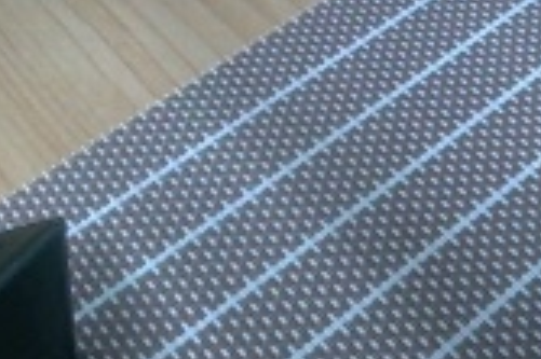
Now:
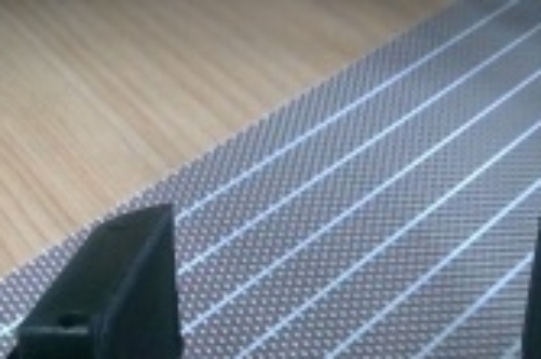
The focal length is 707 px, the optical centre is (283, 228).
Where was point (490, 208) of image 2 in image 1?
out of view
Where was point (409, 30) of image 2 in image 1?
out of view
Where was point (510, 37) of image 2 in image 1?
out of view
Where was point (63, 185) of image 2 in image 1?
out of view
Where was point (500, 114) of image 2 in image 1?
out of view
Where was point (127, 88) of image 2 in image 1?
out of view
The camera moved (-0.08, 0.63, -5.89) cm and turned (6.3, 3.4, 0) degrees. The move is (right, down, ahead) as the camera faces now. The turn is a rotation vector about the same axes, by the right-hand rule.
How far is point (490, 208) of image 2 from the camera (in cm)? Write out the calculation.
Same point in image 1: out of view, so can't triangulate
Depth ≈ 17.9 cm
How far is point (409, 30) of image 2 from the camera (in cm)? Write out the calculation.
Same point in image 1: out of view, so can't triangulate
Depth ≈ 21.6 cm
